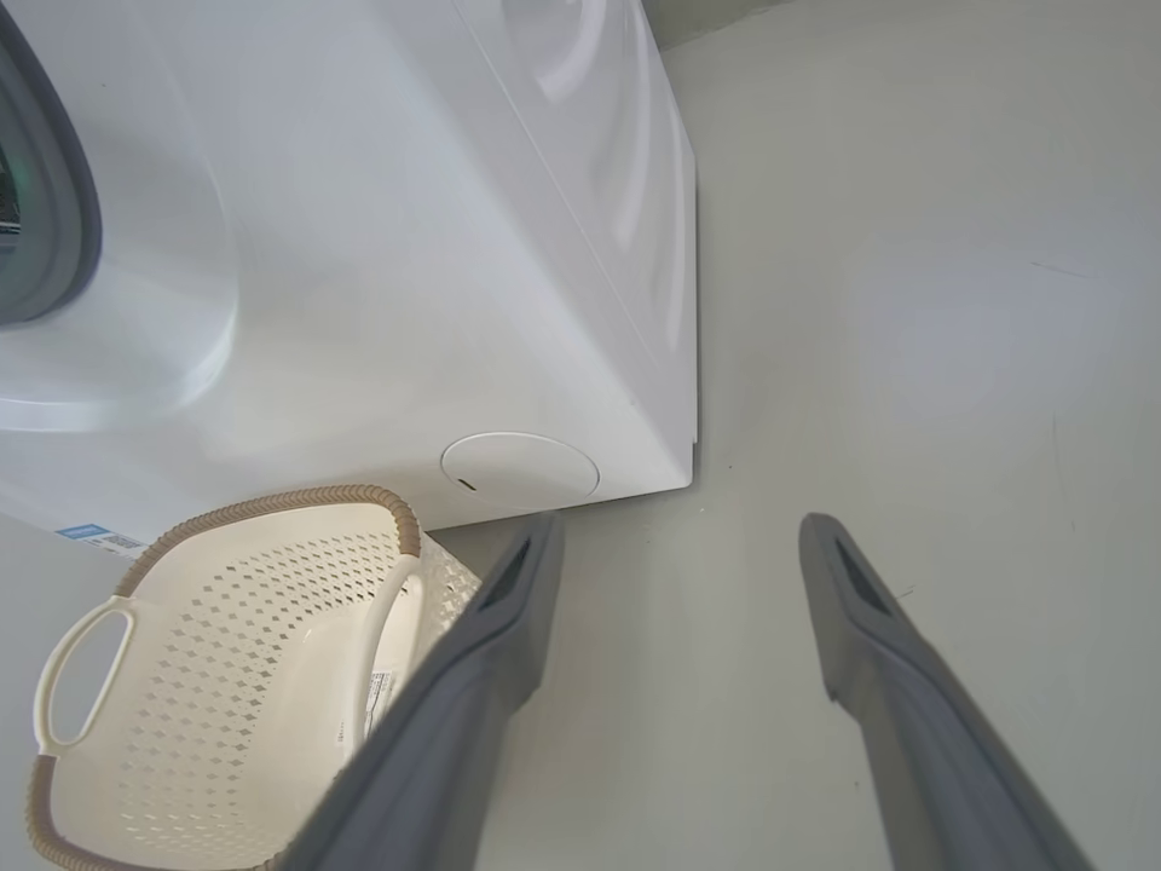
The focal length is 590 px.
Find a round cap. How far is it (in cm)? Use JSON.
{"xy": [518, 465], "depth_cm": 40.0}
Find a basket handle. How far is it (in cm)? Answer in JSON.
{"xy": [71, 667], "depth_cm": 41.6}
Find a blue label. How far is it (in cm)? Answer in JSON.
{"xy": [88, 531], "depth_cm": 50.6}
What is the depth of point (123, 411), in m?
0.368
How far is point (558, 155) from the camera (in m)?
0.291
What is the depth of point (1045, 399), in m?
0.384
